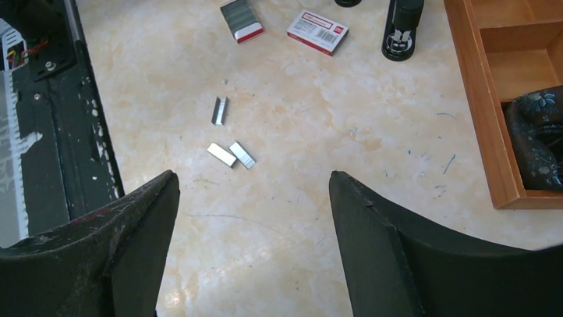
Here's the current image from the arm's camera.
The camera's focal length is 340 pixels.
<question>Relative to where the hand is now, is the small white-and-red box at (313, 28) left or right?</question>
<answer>right</answer>
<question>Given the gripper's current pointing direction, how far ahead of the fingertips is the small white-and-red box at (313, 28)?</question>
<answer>291 millimeters</answer>
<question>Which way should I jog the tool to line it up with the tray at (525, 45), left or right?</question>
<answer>right</answer>
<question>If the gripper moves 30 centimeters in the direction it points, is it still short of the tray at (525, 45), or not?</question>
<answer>no</answer>
